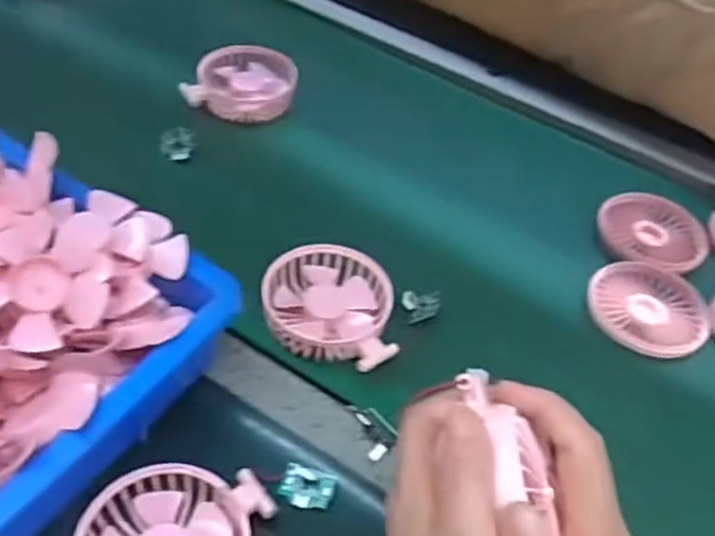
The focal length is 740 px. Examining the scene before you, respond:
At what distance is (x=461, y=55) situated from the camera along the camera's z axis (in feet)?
2.639

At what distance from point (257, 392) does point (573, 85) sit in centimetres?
49.4

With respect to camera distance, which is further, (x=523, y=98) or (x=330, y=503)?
(x=523, y=98)

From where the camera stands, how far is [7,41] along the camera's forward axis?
67.8cm

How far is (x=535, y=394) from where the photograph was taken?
332mm

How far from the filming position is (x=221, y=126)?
674 millimetres

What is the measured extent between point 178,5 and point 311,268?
41.9cm

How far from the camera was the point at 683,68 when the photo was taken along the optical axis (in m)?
0.702

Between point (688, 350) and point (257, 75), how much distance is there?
1.463 feet

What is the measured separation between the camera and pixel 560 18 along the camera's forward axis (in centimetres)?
75.3

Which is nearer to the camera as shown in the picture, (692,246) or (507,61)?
(692,246)

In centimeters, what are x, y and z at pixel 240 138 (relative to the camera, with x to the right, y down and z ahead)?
(-10.7, -11.8, 67.6)

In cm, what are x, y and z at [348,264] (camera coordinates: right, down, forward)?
(-0.7, -0.2, 56.0)

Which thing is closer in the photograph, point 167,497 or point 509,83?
point 167,497

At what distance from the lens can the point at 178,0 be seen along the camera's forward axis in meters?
0.815

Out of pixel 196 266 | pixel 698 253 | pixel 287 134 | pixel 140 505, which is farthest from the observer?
pixel 287 134

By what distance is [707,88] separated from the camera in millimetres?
697

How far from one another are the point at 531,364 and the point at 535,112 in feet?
0.997

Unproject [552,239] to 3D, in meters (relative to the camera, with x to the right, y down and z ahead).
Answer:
(0.180, -0.027, 0.696)

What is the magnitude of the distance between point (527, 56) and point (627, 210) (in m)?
0.241

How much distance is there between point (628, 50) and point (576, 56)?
5.8 centimetres

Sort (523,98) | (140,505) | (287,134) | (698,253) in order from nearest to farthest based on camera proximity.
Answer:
(140,505) < (698,253) < (287,134) < (523,98)

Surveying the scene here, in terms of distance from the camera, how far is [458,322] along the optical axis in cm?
56.7
